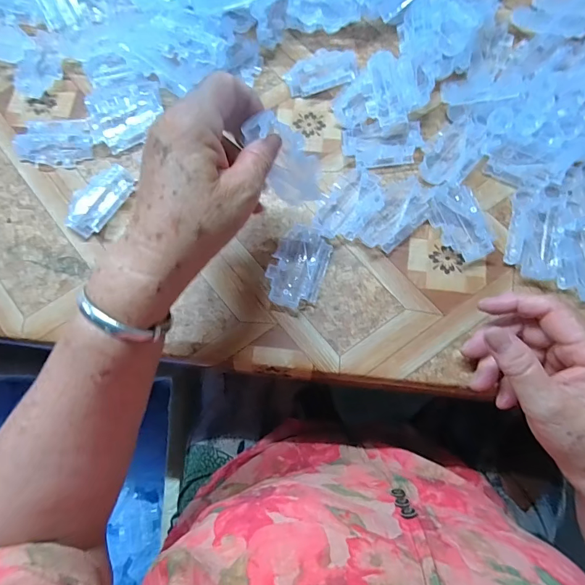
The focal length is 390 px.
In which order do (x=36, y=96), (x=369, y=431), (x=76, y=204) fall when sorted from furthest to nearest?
(x=369, y=431)
(x=36, y=96)
(x=76, y=204)

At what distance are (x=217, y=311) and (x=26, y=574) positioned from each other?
19.2 centimetres

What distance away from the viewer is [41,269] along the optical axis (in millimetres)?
333

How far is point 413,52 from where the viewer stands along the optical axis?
0.349 meters

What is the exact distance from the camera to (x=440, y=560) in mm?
228

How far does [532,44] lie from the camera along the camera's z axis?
36.6cm

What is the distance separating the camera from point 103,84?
0.365m

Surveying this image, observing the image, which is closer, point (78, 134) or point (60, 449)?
point (60, 449)

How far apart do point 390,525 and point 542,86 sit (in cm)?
38.9

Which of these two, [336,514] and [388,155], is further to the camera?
[388,155]

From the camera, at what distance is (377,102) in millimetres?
342

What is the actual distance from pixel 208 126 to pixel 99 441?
193mm

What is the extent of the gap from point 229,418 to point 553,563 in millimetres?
306

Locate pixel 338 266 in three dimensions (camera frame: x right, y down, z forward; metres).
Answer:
(0.039, -0.022, 0.325)

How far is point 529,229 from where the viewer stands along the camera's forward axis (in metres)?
0.322

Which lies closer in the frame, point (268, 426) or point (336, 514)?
point (336, 514)

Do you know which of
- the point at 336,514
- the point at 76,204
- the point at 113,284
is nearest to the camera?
the point at 113,284

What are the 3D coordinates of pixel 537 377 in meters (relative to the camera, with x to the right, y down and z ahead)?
(0.149, 0.052, 0.235)

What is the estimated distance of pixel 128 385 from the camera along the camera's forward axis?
228 millimetres

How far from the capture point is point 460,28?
346 mm

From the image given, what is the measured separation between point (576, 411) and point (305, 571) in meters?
0.182

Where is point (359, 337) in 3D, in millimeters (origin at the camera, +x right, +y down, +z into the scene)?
(54, 36, 309)

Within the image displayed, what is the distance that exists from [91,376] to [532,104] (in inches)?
16.15
